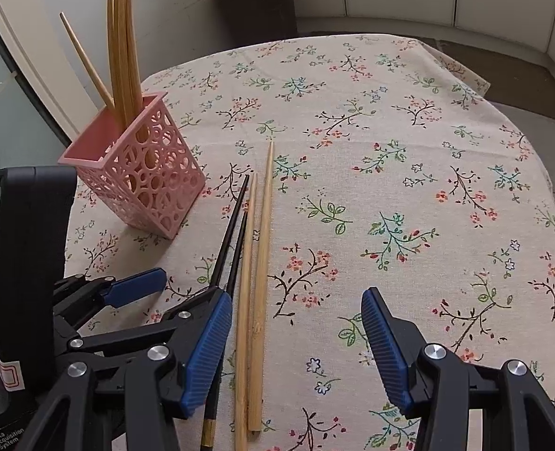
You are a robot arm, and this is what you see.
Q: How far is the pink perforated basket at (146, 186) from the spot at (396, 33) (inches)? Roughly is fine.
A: 43
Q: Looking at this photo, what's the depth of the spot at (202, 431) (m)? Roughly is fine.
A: 0.15
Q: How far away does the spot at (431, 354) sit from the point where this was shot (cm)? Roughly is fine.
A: 7
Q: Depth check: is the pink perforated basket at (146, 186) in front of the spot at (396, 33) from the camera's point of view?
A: yes
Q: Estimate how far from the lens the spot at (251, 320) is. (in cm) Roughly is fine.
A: 19
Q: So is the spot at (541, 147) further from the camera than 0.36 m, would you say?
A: yes
